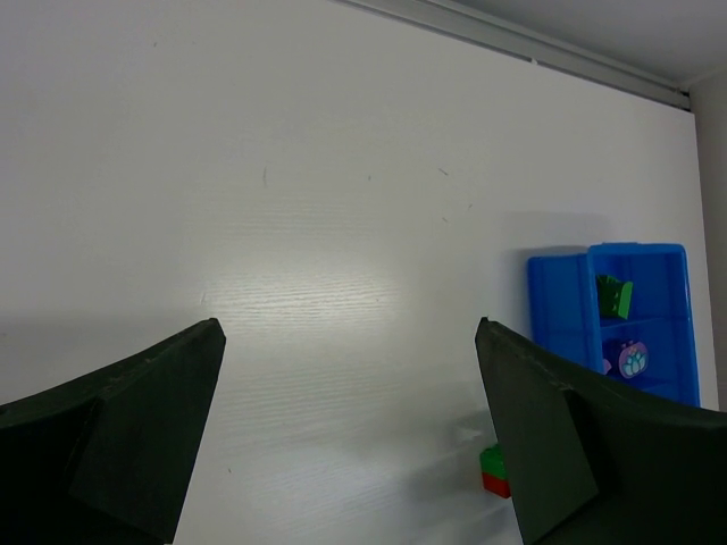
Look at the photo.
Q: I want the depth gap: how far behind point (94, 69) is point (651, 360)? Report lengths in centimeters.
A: 26.2
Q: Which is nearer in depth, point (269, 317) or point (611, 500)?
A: point (611, 500)
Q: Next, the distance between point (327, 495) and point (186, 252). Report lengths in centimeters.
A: 23.9
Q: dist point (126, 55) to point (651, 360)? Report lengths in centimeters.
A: 66.9
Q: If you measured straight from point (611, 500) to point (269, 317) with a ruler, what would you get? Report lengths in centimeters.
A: 32.5
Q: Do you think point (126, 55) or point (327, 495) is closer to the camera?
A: point (126, 55)
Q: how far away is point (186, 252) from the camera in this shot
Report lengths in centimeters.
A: 34.3
